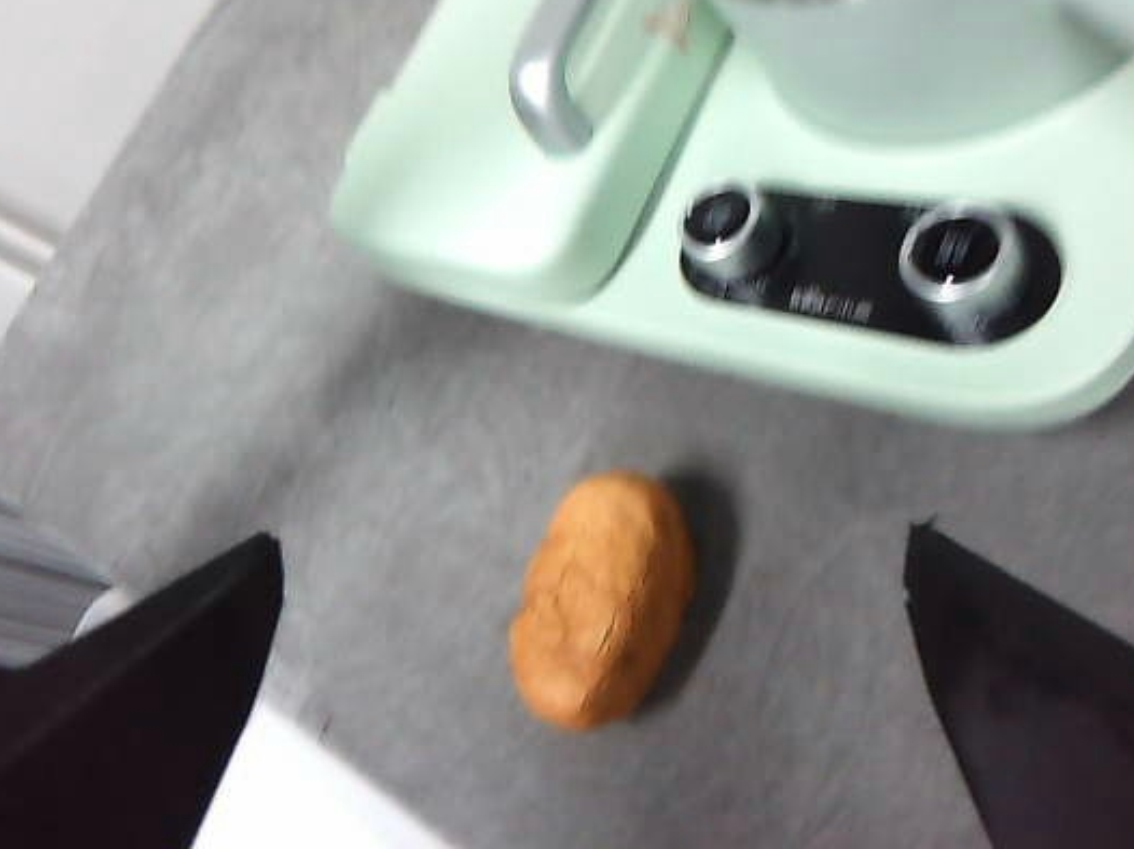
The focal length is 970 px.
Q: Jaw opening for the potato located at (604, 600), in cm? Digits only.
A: 6.1
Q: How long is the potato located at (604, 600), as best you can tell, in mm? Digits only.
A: 90
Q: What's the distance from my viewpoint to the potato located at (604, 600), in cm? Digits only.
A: 33.8
